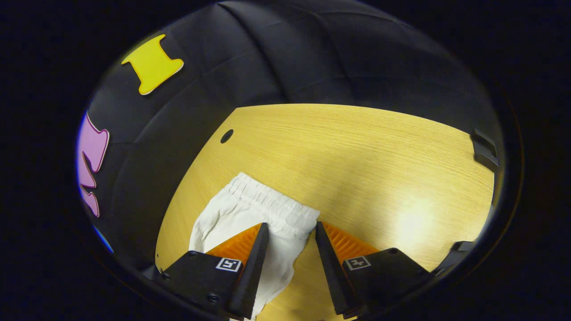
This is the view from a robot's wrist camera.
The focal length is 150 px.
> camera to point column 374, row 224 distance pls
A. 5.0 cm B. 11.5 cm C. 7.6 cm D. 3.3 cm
B.
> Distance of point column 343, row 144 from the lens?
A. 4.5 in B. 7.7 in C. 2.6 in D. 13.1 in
B.
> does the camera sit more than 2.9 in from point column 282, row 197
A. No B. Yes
B.
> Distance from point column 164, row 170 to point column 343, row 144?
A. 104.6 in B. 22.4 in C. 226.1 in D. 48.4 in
B.
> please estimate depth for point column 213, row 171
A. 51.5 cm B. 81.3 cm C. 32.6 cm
C.
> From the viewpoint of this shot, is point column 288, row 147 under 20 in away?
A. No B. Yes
B.
